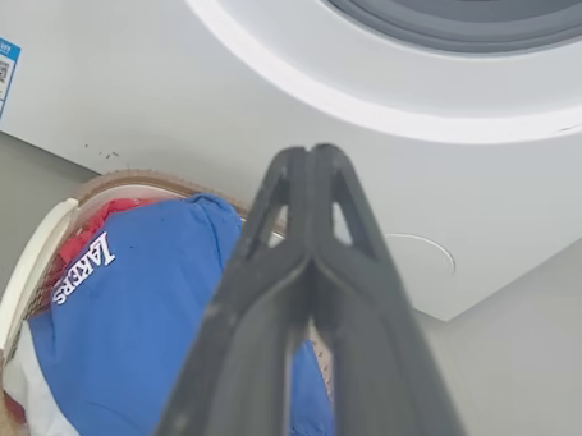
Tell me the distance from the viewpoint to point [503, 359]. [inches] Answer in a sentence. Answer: I'd say 31.6 in.
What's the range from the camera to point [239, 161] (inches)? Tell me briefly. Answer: Maybe 23.0 in.
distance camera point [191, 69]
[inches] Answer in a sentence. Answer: The camera is 20.0 in from point [191, 69].
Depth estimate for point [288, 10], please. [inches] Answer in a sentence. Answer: It's about 18.6 in away.
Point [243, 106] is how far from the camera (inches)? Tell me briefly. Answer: Roughly 20.9 in.
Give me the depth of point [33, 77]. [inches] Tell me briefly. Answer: Maybe 21.3 in.
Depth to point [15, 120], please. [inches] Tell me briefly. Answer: About 23.1 in from the camera.
